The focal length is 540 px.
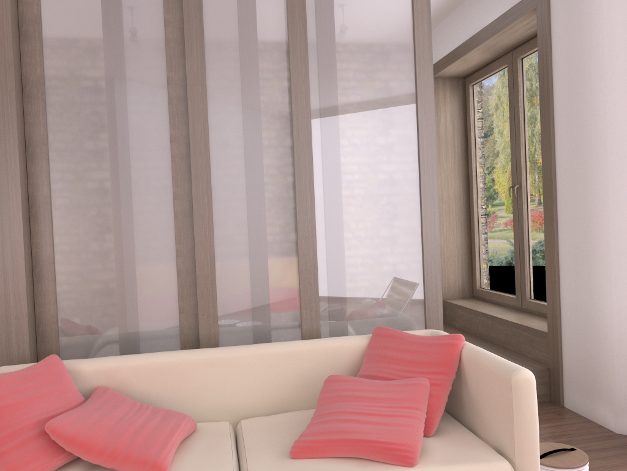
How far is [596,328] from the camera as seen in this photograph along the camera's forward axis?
3373 mm

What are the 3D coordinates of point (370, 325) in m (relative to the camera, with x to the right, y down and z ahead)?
(0.31, 0.49, 2.97)

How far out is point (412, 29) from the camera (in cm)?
299

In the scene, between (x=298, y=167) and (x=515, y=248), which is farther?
(x=515, y=248)

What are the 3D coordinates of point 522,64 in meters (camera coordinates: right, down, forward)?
(1.77, -1.45, 4.59)

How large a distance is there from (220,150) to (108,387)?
1277 mm

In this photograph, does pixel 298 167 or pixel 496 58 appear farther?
pixel 496 58

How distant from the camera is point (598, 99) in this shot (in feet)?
10.7

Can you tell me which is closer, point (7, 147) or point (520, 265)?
point (7, 147)

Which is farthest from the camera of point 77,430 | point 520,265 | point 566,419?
point 520,265

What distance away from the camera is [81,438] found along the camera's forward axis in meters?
2.01

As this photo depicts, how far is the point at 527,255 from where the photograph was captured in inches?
183

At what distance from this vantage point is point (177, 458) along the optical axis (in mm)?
2122

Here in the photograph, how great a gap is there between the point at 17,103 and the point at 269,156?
125 cm

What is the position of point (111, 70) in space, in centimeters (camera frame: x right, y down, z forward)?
(-104, -85, 279)

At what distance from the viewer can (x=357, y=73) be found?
2935 mm

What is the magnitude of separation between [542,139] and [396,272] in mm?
1629

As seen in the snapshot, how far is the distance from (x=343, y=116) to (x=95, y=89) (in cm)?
129

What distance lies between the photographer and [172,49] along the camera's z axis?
2.83 m

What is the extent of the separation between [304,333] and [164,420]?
892 mm

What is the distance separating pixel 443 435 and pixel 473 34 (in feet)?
12.0

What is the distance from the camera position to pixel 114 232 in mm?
2801

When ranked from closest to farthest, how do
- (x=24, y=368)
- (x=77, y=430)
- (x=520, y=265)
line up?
(x=77, y=430), (x=24, y=368), (x=520, y=265)
